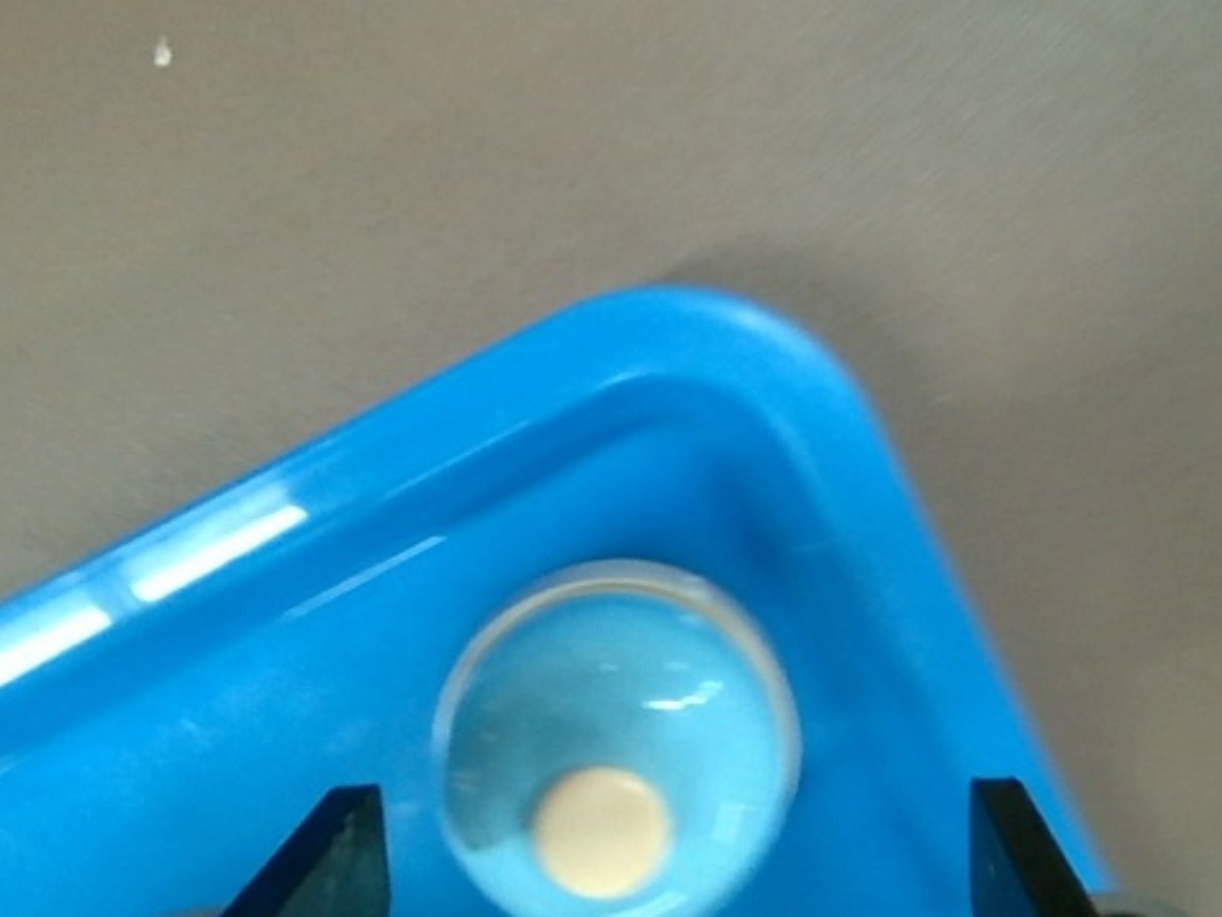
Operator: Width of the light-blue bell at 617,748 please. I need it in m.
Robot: 0.063
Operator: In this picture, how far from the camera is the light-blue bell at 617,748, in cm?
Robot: 15.3
